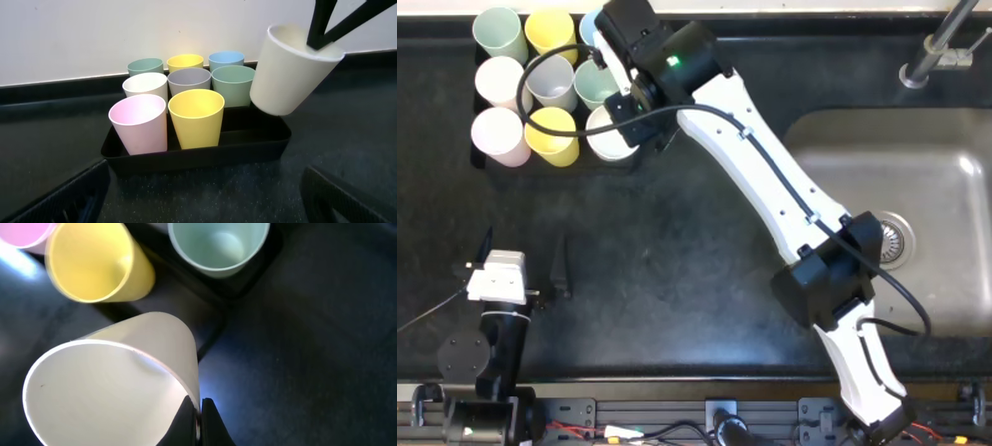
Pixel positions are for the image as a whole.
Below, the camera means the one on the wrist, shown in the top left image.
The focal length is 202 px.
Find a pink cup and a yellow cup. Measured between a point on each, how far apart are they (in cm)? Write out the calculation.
Pink cup: pixel (139, 124), depth ≈ 23.4 cm
Yellow cup: pixel (195, 118), depth ≈ 23.1 cm
Gap in the image plane ≈ 6.5 cm
Depth gap = 23.4 − 23.1 = 0.3 cm
Straight-line distance = √(gap in the image plane² + depth gap²) = √(6.5² + 0.3²) = 6.5 cm
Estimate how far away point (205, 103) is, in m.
0.292
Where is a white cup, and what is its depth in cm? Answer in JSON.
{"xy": [291, 68], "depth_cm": 19.3}
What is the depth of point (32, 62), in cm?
43.7
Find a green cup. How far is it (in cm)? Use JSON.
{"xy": [232, 84], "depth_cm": 31.9}
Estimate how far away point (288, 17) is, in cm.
45.2
